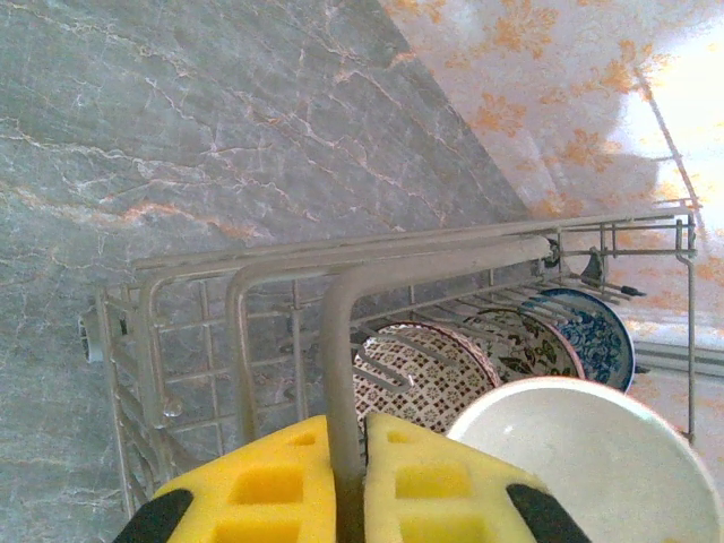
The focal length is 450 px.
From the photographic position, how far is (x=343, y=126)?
368 millimetres

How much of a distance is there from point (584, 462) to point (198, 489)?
0.721 feet

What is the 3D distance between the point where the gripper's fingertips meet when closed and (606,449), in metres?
0.178

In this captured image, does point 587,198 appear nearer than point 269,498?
No

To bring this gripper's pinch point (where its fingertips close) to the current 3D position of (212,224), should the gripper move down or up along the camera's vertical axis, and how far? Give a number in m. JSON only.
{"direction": "up", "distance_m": 0.067}

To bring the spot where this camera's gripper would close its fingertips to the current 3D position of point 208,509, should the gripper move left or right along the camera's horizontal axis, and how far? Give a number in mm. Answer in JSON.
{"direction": "left", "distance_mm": 21}

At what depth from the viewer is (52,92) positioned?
0.245m

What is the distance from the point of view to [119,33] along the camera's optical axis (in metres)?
0.265

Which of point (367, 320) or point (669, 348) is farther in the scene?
point (669, 348)

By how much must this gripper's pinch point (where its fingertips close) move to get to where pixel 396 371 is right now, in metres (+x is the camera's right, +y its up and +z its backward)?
(0.028, -0.038, -0.232)

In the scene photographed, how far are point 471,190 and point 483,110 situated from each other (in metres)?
0.081

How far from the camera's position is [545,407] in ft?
0.727

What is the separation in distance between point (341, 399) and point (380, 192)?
33.8cm

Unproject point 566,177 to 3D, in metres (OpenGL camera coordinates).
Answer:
(0.225, 0.103, -0.476)

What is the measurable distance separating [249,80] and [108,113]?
9.9cm

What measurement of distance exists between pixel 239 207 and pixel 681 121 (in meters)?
0.367

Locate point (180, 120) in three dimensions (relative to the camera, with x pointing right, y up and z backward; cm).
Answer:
(-11.5, 9.9, -28.8)

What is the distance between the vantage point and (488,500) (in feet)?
0.199

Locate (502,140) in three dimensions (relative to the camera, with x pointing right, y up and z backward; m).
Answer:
(0.155, 0.140, -0.471)

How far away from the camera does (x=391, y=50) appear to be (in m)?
0.401

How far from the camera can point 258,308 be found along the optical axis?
32.4 centimetres

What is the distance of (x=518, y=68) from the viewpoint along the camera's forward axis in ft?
1.282

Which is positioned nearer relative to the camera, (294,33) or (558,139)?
(294,33)

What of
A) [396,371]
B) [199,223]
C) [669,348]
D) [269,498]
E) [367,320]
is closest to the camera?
[269,498]

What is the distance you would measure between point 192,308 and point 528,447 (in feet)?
0.719

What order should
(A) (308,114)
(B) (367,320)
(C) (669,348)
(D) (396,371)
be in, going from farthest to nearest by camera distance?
(C) (669,348), (B) (367,320), (A) (308,114), (D) (396,371)

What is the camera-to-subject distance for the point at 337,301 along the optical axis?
0.072 m
